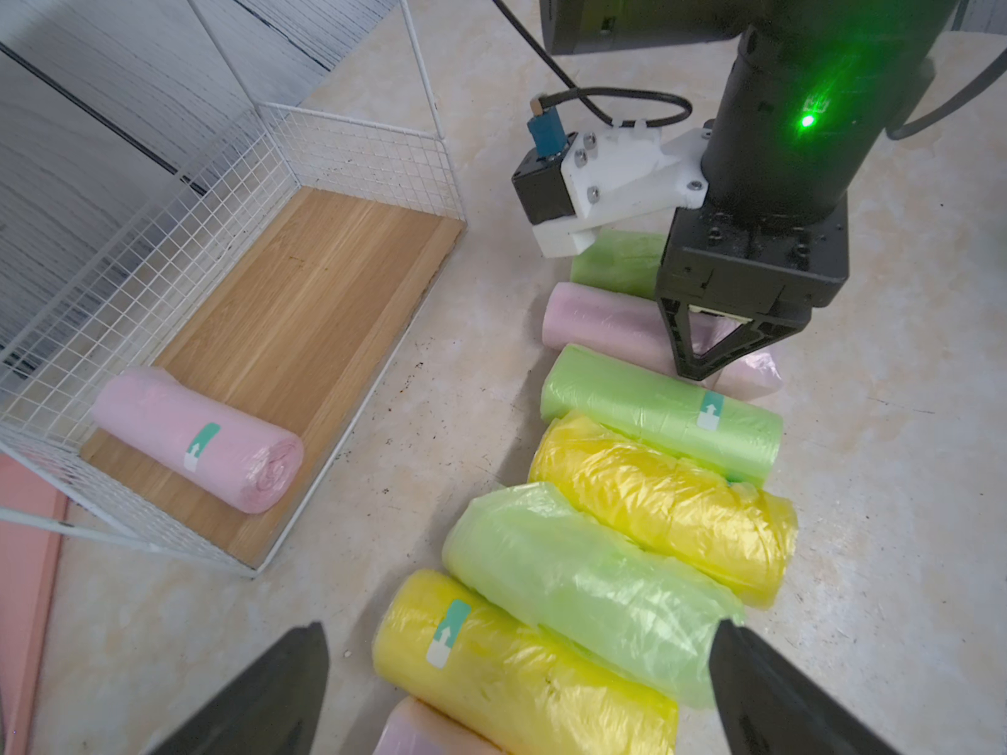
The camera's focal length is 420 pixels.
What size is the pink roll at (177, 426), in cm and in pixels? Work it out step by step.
True size ≈ 13.5 cm
Edge pixels: (102, 389), (290, 483)
Size in the image = sqrt((290 - 102)^2 + (483 - 389)^2) = 210 px
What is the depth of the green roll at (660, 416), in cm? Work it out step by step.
True size ≈ 4.0 cm
Edge pixels: (651, 446), (673, 378)
Size in the image = sqrt((673 - 651)^2 + (446 - 378)^2) = 71 px
Distance = focal length * true size / size in the image = 420 * 4.0 / 71 = 23.7 cm
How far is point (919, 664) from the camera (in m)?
0.204
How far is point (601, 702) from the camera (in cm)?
17.5
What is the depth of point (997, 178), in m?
0.323
